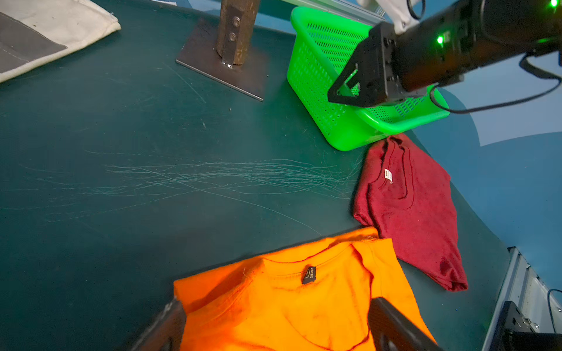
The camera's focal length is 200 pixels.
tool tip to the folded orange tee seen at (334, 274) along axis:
10.1 cm
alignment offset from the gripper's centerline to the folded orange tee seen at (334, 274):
6.7 cm right, then 10.5 cm down
